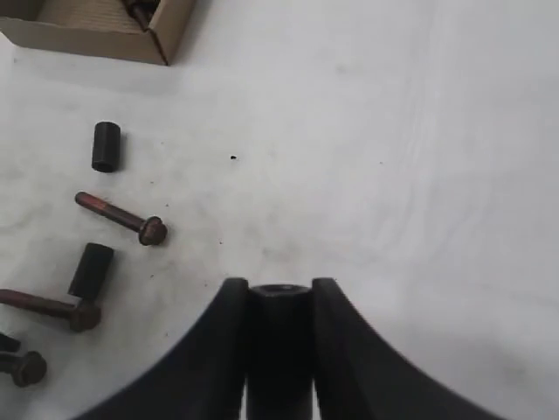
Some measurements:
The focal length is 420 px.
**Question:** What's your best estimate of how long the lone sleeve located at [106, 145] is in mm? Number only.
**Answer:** 38

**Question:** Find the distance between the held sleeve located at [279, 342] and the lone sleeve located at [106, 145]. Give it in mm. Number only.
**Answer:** 254

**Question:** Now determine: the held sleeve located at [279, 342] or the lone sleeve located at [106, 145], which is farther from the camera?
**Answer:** lone sleeve

